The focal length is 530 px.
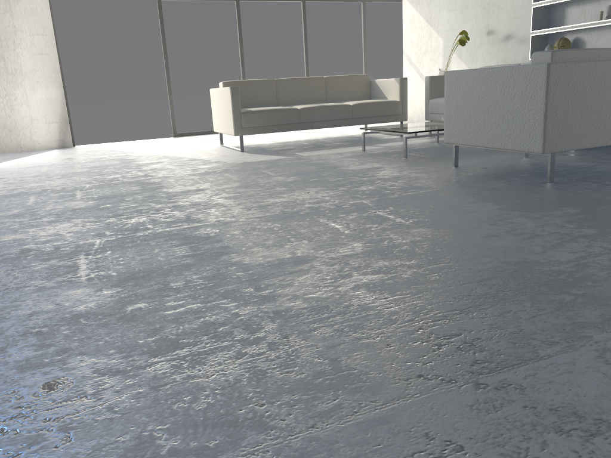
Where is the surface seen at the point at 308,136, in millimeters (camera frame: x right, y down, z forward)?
(31, -1061, 6088)

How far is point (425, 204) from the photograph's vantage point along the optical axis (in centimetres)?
241

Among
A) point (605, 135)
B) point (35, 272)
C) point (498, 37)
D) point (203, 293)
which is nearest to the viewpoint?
point (203, 293)

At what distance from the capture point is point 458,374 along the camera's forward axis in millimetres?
1002

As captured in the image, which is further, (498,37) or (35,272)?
(498,37)

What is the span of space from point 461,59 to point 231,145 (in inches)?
110

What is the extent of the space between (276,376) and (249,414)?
0.13 m

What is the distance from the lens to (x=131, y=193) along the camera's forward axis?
10.2 ft

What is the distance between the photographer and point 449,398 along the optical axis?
93 cm

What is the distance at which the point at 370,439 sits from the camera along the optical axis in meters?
0.83

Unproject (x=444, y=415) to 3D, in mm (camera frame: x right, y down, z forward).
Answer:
(231, 311, 882)

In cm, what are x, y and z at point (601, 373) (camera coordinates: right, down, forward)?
(55, 27, 98)

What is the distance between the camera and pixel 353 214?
7.50 feet

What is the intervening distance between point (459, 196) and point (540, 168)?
3.09ft

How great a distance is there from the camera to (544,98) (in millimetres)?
2580

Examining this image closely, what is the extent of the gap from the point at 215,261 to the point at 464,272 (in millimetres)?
792

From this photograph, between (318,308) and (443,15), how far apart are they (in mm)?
5775

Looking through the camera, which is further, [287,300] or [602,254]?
[602,254]

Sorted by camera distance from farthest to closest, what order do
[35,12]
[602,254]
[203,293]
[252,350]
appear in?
[35,12] → [602,254] → [203,293] → [252,350]

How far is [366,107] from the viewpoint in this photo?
17.4 feet

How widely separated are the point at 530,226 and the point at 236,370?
134cm

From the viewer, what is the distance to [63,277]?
5.55 feet

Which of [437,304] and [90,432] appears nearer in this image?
[90,432]
